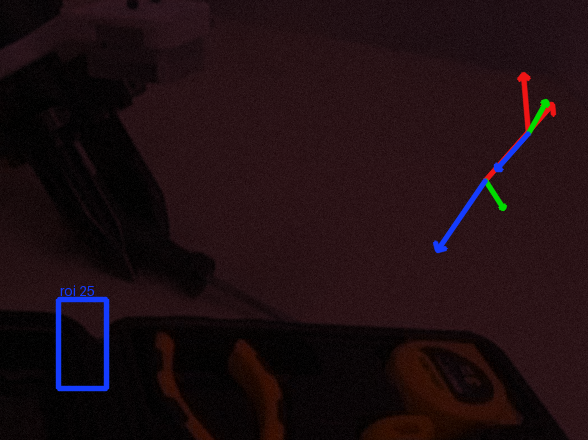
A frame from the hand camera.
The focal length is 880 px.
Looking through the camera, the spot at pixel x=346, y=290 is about 18.5 inches away.
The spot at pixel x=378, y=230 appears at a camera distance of 21.5 inches.
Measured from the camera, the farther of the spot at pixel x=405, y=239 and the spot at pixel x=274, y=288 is the spot at pixel x=405, y=239.
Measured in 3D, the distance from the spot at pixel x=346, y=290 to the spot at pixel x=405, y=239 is 3.5 inches.
